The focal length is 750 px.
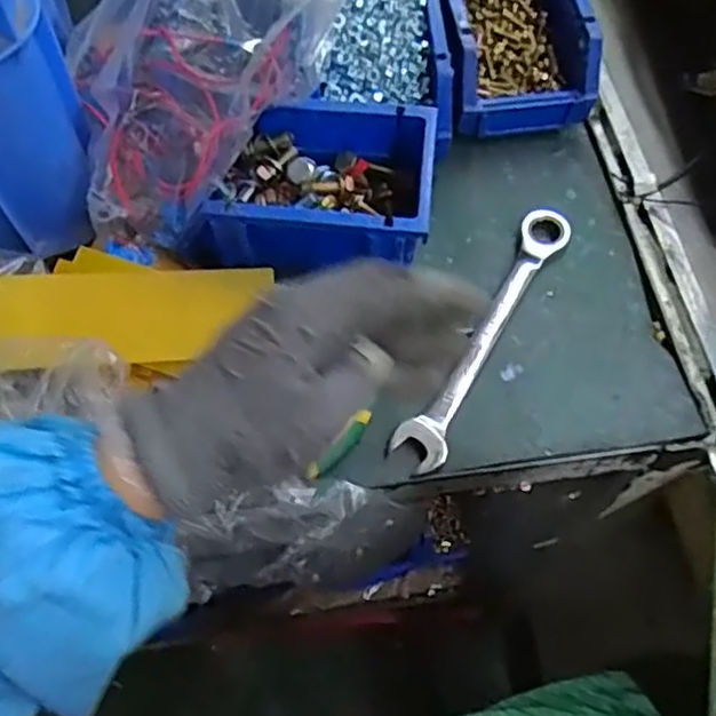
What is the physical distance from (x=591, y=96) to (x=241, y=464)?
404mm

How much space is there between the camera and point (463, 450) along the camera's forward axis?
0.45 m

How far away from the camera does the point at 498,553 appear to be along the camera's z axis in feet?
3.36

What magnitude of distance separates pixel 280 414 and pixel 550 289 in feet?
0.95

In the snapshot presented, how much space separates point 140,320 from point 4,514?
0.773ft

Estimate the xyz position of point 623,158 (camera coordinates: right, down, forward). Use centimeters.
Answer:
(20.7, -15.6, 58.1)

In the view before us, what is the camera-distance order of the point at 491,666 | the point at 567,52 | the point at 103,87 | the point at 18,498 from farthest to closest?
the point at 491,666 → the point at 567,52 → the point at 103,87 → the point at 18,498

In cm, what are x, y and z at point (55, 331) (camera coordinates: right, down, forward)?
(-18.2, -1.6, 44.9)

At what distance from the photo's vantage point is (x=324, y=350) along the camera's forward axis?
280mm

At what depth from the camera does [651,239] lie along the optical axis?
1.778 feet

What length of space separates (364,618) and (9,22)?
877 millimetres

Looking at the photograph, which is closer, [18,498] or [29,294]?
[18,498]

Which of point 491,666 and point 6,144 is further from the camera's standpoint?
point 491,666

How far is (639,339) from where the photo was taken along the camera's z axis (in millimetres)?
485

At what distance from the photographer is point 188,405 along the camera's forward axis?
0.27 m

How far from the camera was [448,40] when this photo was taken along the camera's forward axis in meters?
0.51

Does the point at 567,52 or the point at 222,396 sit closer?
the point at 222,396

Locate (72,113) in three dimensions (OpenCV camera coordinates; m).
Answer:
(-0.182, -0.156, 0.475)

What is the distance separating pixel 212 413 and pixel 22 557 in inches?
3.12

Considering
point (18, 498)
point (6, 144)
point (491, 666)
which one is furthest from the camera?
point (491, 666)

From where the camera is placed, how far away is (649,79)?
0.62 m

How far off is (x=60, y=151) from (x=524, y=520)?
2.539 ft

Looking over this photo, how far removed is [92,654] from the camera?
27.7cm
